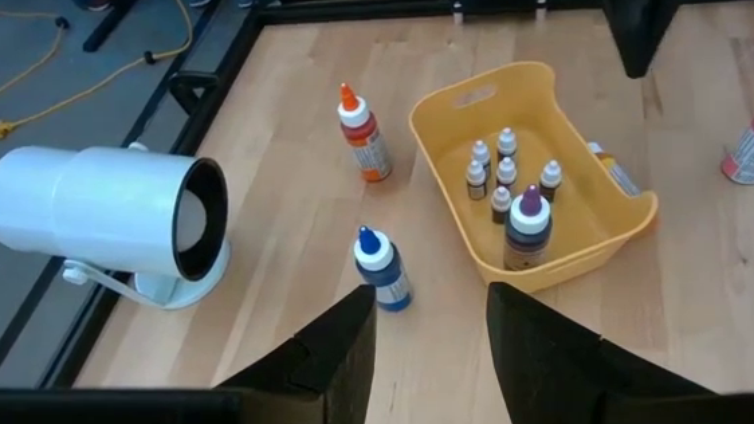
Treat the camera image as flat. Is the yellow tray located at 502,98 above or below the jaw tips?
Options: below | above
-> above
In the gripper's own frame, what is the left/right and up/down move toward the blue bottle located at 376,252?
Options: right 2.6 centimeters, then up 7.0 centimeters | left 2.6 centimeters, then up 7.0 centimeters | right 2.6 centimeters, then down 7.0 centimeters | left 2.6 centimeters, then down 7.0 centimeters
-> left 2.6 centimeters, then down 7.0 centimeters
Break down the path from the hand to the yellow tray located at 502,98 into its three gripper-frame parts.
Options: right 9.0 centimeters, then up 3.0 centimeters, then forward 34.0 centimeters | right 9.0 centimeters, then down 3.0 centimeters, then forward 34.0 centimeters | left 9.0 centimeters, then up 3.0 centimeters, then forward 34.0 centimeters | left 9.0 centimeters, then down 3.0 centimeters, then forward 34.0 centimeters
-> right 9.0 centimeters, then up 3.0 centimeters, then forward 34.0 centimeters
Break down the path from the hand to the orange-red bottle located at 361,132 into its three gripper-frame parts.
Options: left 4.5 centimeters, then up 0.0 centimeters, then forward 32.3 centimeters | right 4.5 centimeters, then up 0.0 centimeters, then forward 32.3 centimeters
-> left 4.5 centimeters, then up 0.0 centimeters, then forward 32.3 centimeters
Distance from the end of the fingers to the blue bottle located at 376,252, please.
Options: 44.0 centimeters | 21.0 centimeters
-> 21.0 centimeters
